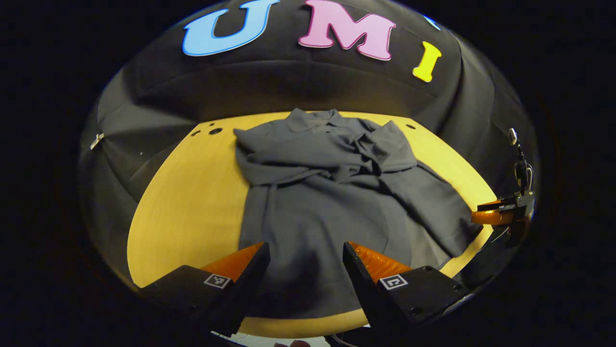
the surface at x=278, y=282 depth value = 137 millimetres
depth of the surface at x=366, y=211 = 209 millimetres
spatial distance the surface at x=366, y=211 to the surface at x=342, y=62 = 552 millimetres
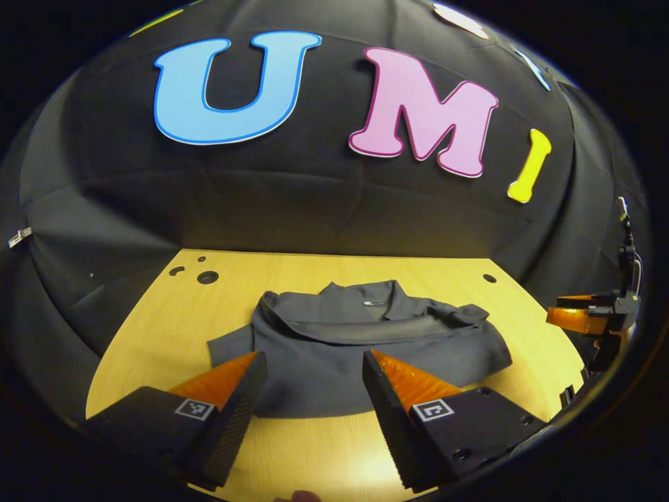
the surface at x=382, y=171 depth value = 447 millimetres
depth of the surface at x=428, y=301 = 459 millimetres
spatial distance the surface at x=382, y=171 to the surface at x=182, y=209 = 474 millimetres
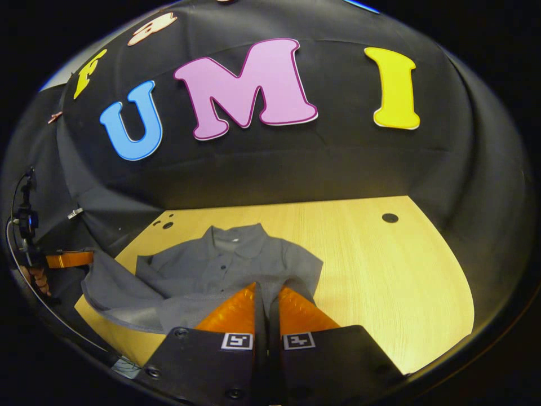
the surface at x=352, y=221 depth value = 485 millimetres
depth of the surface at x=137, y=187 = 655 millimetres
spatial distance the surface at x=171, y=169 to the surface at x=352, y=221 = 637 millimetres
